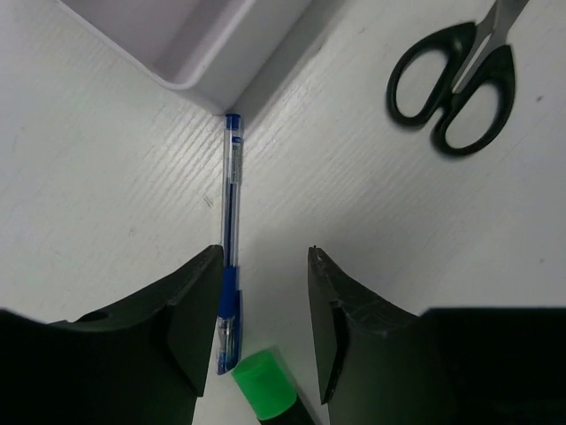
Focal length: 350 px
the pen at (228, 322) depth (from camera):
200 mm
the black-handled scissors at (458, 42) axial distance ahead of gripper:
99 mm
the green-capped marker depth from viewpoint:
194 mm
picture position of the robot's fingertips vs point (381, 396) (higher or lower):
higher
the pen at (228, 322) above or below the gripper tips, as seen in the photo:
below
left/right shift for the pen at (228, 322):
left: 22 mm
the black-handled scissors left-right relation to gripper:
right
